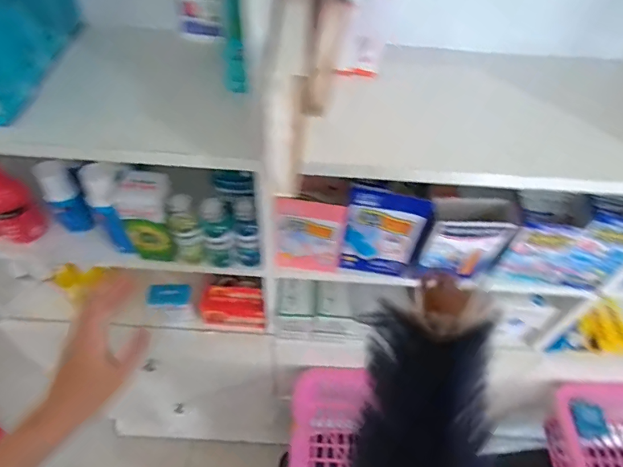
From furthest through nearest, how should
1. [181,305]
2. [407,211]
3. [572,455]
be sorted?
[572,455], [181,305], [407,211]

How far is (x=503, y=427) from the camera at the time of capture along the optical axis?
111.8cm

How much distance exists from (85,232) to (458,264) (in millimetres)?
551

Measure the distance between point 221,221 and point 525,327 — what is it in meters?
0.58

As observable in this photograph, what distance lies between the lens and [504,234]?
54.9 centimetres

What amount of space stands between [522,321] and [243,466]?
91.3cm

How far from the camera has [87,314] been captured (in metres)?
0.41

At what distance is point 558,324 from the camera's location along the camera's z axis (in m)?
0.74

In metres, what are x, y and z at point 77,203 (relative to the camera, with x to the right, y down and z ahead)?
(-0.332, -0.043, 0.615)

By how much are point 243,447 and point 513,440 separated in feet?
2.45

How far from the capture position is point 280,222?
0.56 meters

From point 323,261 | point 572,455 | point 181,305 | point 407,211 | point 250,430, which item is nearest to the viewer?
point 407,211

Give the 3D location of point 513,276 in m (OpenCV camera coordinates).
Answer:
(0.294, 0.063, 0.630)

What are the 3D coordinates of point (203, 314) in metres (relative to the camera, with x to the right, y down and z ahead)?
(-0.193, 0.144, 0.773)

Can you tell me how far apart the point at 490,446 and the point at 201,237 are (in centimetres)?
99.1

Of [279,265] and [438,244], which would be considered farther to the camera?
[279,265]

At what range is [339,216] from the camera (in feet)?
1.80

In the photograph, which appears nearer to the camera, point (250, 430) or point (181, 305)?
point (181, 305)

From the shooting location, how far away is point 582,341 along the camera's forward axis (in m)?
0.79

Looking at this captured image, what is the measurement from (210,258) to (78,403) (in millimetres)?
260

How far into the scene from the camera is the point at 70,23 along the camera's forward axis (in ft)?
1.96

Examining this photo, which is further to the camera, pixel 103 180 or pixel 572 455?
pixel 572 455

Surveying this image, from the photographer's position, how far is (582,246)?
0.56 metres
